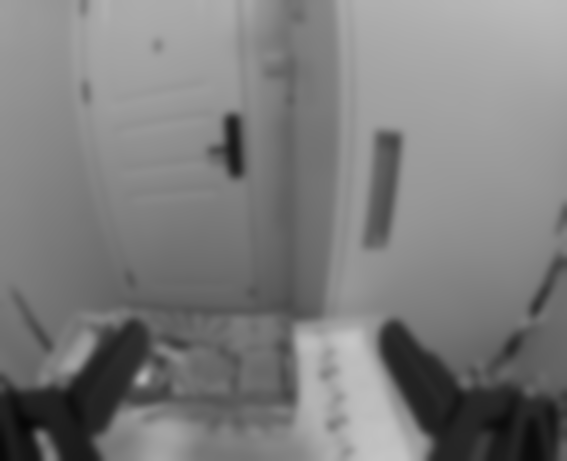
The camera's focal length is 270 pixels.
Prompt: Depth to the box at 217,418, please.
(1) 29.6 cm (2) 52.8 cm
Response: (1) 29.6 cm

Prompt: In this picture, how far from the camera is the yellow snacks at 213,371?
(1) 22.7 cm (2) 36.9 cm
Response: (2) 36.9 cm

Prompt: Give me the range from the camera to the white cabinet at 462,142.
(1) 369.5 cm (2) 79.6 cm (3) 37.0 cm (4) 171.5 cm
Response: (3) 37.0 cm

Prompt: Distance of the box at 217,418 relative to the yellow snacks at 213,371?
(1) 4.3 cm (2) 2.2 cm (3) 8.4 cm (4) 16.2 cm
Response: (3) 8.4 cm

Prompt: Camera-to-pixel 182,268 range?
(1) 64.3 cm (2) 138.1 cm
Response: (2) 138.1 cm

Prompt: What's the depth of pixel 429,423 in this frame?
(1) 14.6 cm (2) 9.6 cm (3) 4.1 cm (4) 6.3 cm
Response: (4) 6.3 cm

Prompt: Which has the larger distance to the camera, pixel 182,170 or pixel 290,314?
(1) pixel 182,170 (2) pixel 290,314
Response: (1) pixel 182,170

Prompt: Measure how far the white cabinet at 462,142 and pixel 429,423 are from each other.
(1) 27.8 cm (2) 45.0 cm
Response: (2) 45.0 cm

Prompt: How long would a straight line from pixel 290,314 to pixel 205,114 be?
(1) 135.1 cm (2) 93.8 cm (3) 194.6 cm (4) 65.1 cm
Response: (2) 93.8 cm

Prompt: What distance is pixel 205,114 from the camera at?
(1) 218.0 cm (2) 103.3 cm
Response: (2) 103.3 cm

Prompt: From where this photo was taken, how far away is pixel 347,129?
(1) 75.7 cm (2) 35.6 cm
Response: (2) 35.6 cm

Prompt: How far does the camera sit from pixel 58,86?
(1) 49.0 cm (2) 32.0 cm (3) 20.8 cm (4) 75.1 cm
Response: (4) 75.1 cm

